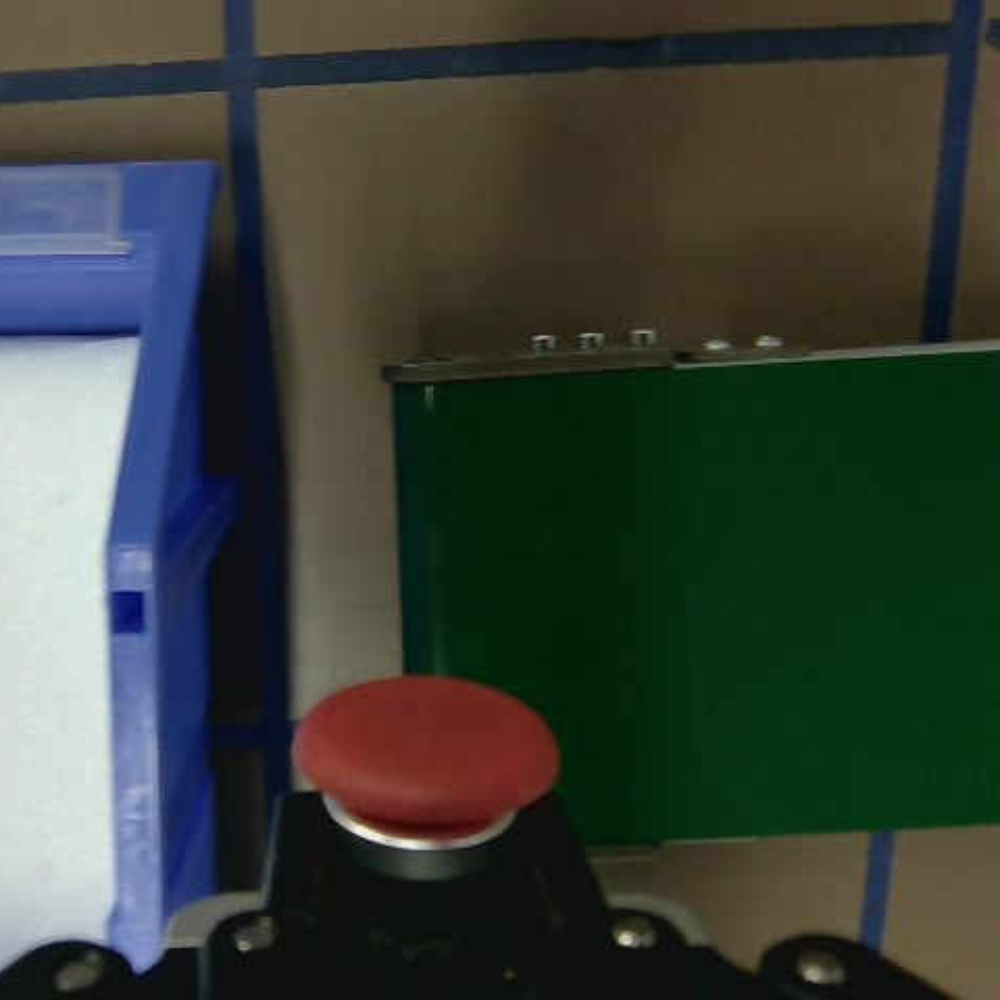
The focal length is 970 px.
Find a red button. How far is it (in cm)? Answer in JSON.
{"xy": [423, 755], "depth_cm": 14.0}
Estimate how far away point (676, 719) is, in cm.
29.9
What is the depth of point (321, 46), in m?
0.322
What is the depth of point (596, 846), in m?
0.308
